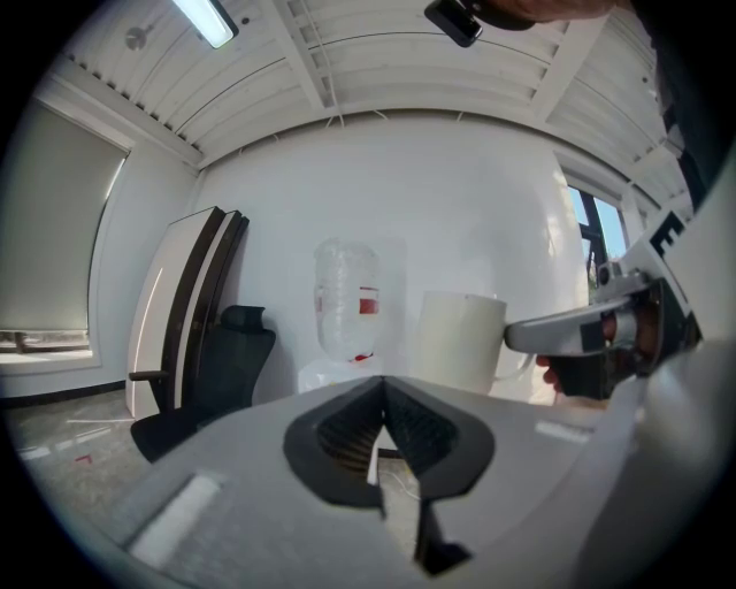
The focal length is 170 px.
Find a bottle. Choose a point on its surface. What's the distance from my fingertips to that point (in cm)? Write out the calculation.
Where the fingertips would meet: at (386, 372), depth ~ 11.0 cm
Bottle: at (346, 267), depth ~ 61.1 cm
Forward = object depth - fingertip depth = 61.1 - 11.0 = 50.1 cm
Right of the fingertips ~ -10.6 cm
Down from the fingertips ~ -14.5 cm
Straight-line distance = sqrt(forward**2 + right**2 + down**2) = sqrt(50.1**2 + (-10.6)**2 + (-14.5)**2) = 53.2 cm
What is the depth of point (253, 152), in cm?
135.0
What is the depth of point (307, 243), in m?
1.115
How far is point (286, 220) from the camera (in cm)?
116.3
